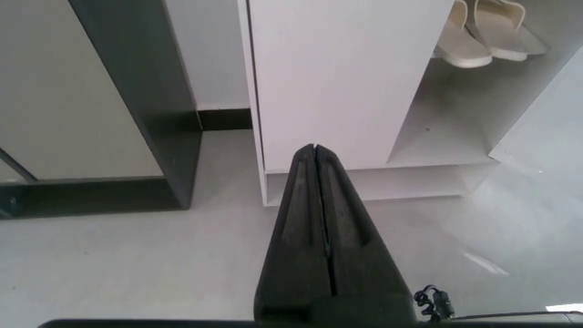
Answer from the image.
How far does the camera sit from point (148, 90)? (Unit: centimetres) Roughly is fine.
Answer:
49 centimeters
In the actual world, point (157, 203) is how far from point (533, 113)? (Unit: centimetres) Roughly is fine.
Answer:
77 centimeters
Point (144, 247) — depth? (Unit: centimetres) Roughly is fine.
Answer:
64 centimeters
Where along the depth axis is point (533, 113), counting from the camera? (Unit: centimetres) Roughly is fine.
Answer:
52 centimeters
